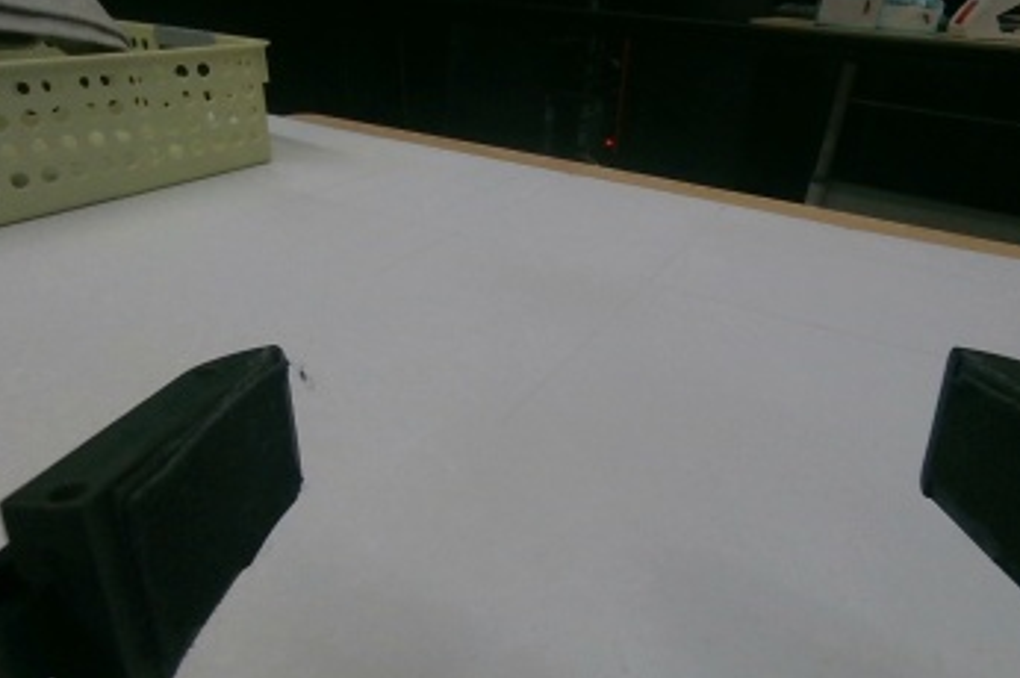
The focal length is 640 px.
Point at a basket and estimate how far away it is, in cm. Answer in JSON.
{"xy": [63, 128], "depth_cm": 35.9}
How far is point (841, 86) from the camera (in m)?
1.45
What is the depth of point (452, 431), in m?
0.22
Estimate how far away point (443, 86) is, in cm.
151.9
